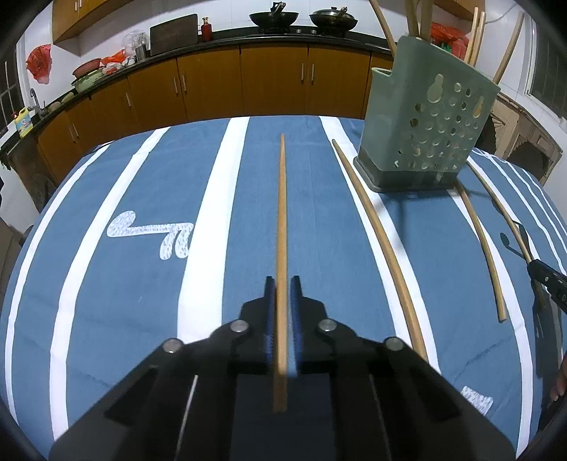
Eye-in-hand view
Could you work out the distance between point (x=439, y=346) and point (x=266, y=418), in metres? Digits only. 0.11
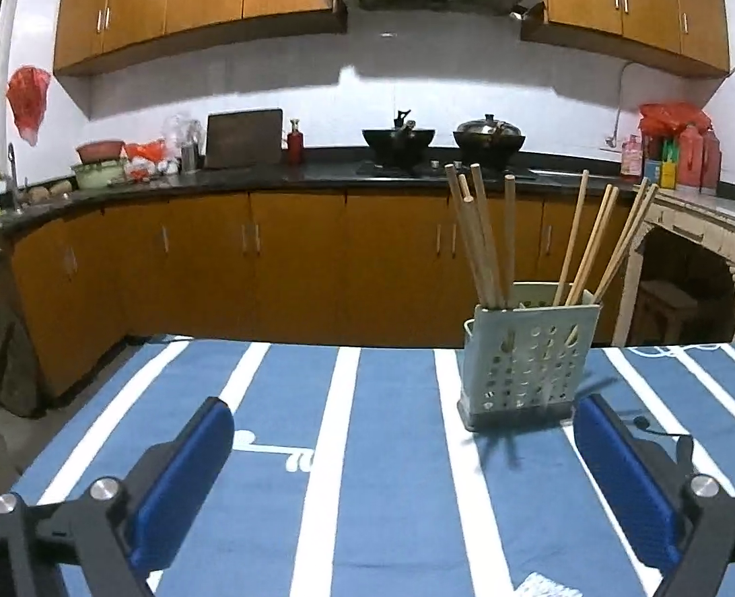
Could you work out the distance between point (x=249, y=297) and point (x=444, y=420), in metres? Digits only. 1.38
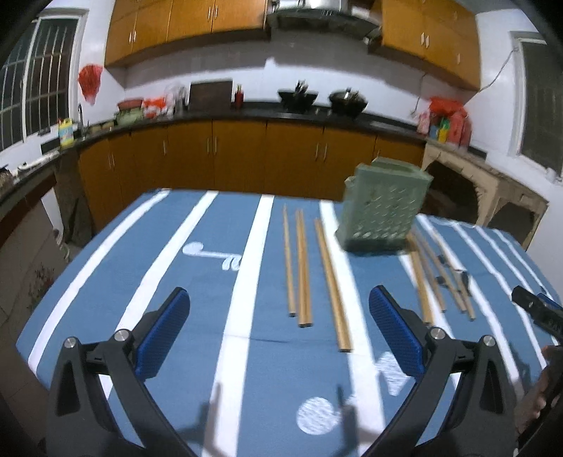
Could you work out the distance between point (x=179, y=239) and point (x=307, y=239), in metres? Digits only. 0.22
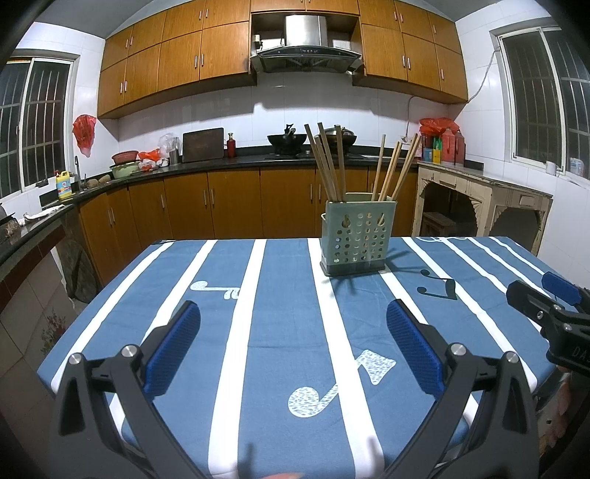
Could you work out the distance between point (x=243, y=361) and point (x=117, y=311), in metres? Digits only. 0.25
